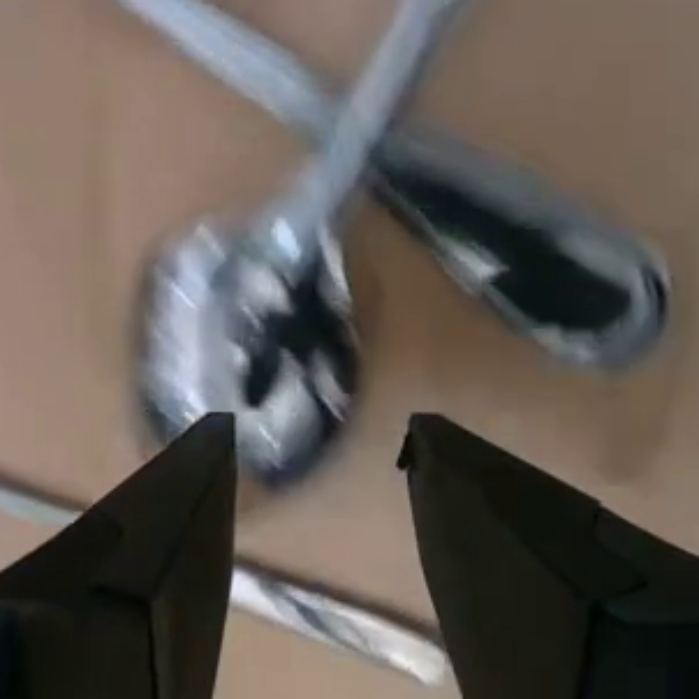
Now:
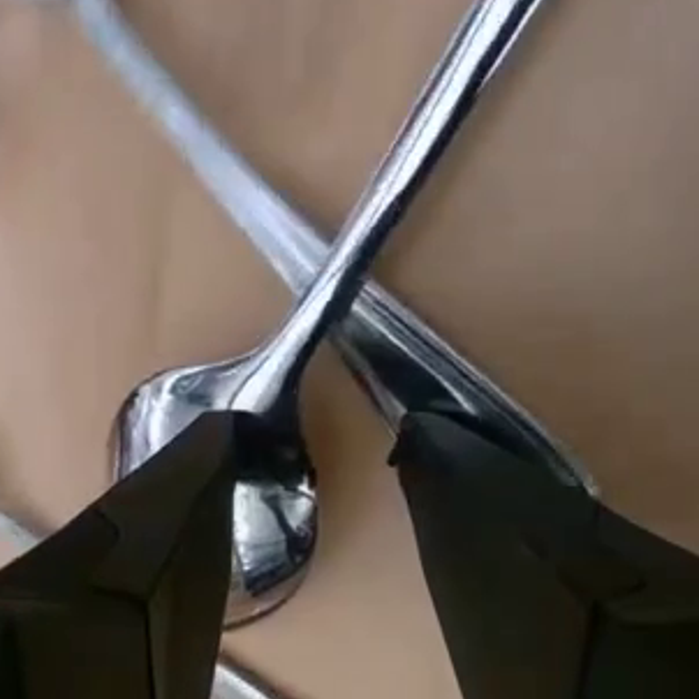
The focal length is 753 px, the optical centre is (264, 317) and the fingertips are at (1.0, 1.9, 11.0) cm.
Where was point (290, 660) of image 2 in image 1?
[323, 546]
